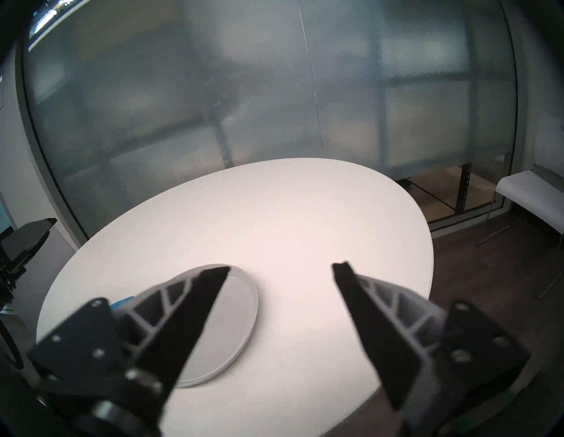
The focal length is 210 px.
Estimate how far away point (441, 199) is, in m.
1.480
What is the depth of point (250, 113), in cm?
90.7
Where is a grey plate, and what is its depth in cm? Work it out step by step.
Pixel: (232, 319)
Opposite edges: (203, 381), (250, 278)
Apparent size = sqrt((250 - 203)^2 + (381 - 278)^2) = 113 px
Real size ≈ 14.6 cm
Distance = focal length * real size / apparent size = 210 * 14.6 / 113 = 27.1 cm
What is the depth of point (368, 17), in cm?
73.5
